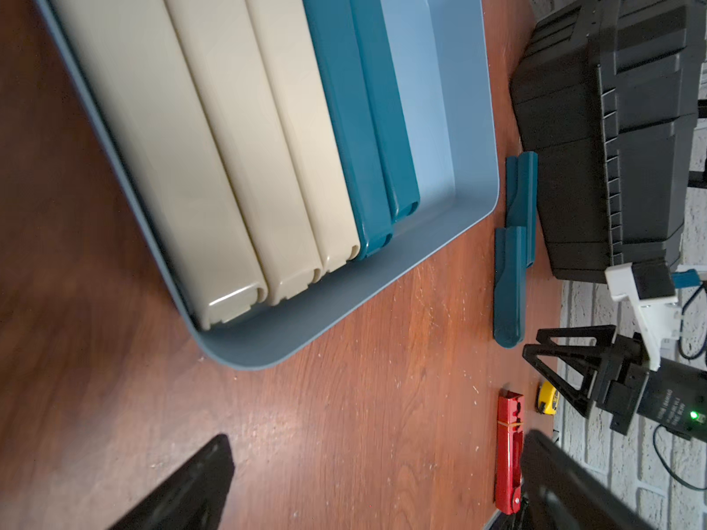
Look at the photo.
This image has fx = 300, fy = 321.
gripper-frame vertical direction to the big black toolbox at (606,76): up
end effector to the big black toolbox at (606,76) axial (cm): 32.0
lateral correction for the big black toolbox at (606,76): right
